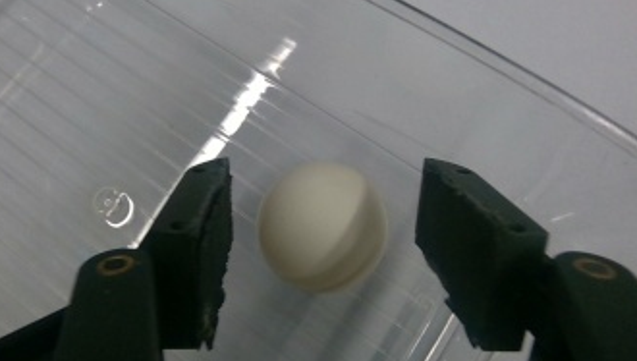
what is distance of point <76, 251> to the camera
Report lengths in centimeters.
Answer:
15.9cm
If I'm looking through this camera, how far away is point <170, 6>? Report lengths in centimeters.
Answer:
18.3cm
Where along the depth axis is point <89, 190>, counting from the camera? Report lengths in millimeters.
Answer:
164mm
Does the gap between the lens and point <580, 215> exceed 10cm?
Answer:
yes
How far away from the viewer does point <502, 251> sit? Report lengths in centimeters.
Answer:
7.4cm
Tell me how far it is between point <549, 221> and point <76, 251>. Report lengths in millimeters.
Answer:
182mm
